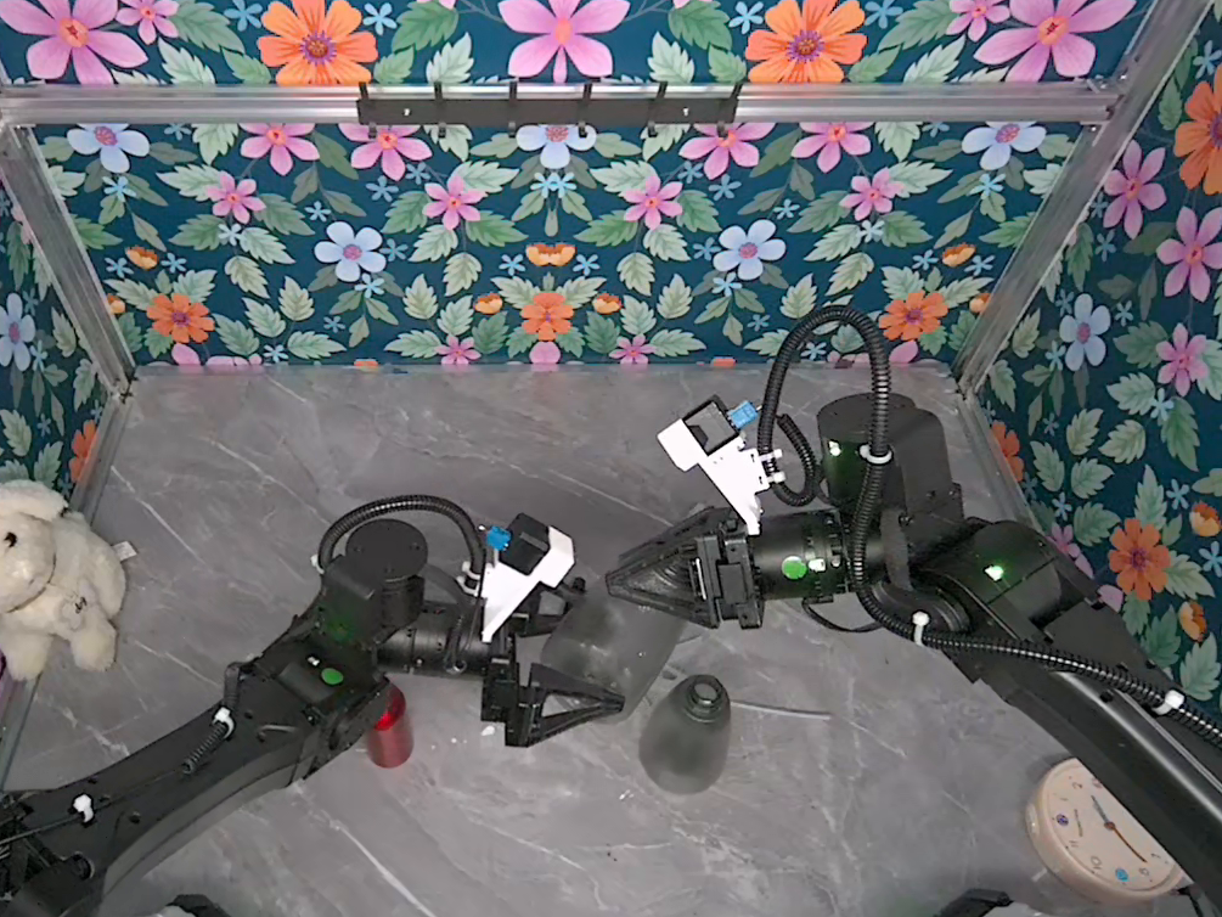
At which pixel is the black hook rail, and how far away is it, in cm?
(440, 111), 94.3 cm
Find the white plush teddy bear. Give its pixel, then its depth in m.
(12, 568), 0.836 m
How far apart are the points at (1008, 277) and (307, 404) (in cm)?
92.0
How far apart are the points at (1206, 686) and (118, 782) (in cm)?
98.1
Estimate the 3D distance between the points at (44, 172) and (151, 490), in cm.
38.9
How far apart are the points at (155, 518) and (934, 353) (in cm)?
106.6
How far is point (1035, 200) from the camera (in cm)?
106.1
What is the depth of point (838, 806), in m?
0.864
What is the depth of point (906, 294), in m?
1.174
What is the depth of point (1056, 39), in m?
0.921
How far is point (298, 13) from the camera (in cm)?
89.2
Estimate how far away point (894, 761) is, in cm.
89.3
